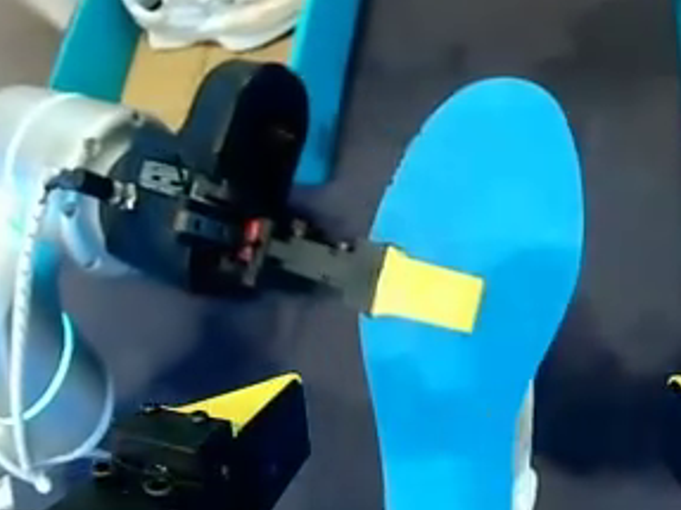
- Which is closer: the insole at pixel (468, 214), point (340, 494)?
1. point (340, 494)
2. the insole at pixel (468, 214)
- 2
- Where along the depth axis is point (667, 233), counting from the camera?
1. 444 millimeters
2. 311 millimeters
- 1
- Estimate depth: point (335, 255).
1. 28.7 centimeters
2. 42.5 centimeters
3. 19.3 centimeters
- 3
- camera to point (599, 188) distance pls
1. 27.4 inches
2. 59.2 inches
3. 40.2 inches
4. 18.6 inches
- 4
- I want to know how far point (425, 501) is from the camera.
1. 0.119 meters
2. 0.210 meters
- 2
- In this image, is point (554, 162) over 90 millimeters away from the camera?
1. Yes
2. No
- 1
